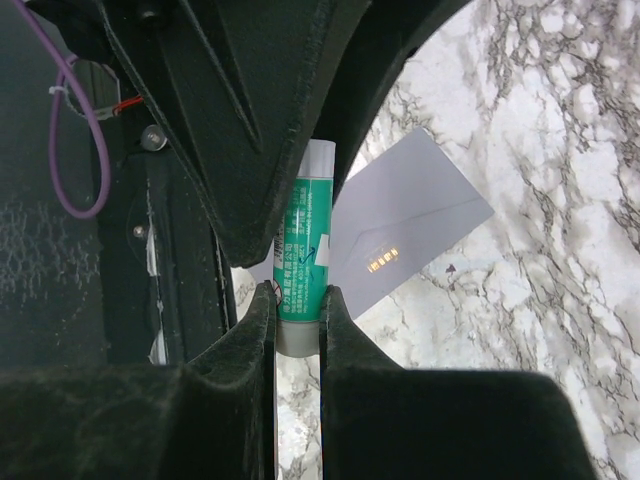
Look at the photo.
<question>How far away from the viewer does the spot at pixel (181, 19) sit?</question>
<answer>4.2 in</answer>
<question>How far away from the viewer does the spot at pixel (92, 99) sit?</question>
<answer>17.3 in</answer>
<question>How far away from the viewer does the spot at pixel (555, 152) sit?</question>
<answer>14.5 in</answer>
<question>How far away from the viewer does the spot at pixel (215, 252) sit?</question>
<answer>15.6 in</answer>
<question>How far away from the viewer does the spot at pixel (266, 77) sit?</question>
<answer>4.0 in</answer>
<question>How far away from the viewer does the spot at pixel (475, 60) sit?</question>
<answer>15.4 in</answer>
